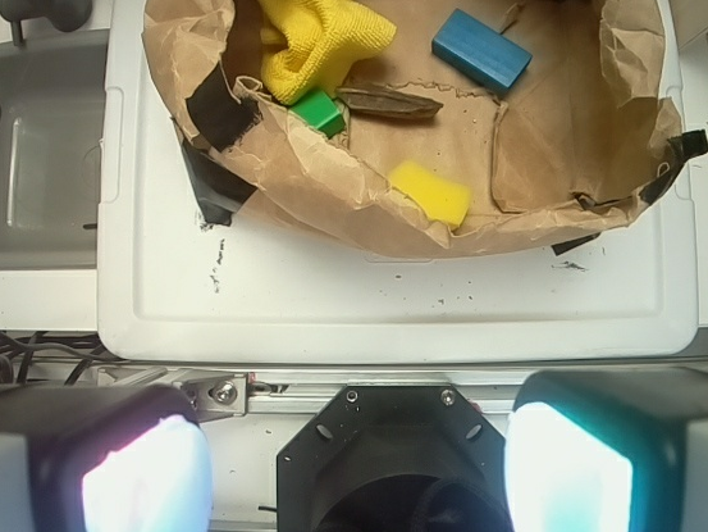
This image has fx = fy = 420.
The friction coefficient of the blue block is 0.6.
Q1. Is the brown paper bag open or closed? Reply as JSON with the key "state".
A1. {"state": "open"}

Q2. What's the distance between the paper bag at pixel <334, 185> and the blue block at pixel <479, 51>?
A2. 7.0 inches.

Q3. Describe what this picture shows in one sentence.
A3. A robot gripper's view of a crumpled brown paper bag taped to a white surface, with a yellow cloth and some small colored blocks inside it.

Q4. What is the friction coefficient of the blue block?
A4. It is 0.6.

